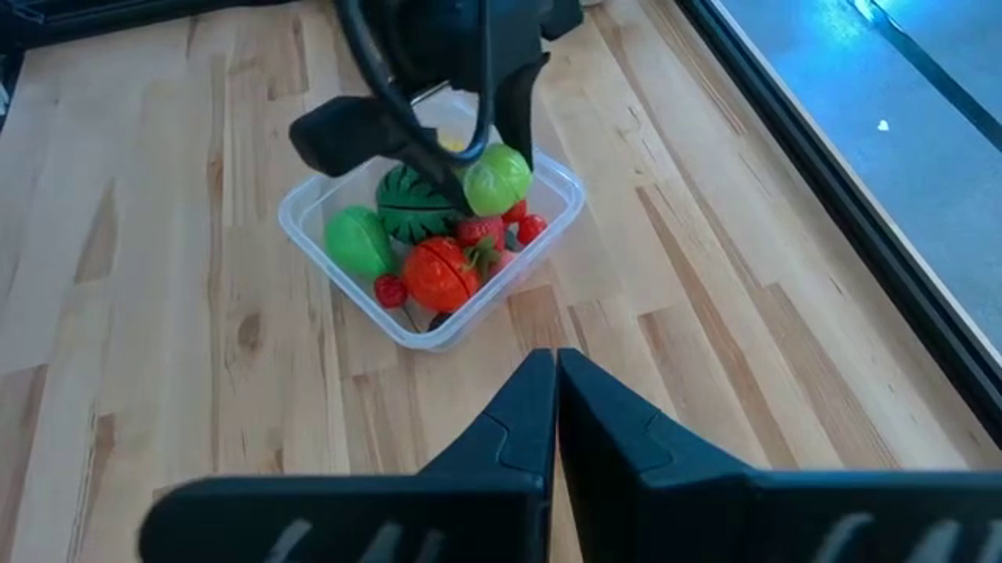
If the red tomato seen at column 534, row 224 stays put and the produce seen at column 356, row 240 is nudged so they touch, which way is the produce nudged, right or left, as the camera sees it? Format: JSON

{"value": "right"}

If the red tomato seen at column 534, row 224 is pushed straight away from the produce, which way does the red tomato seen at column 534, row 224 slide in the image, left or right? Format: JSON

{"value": "right"}

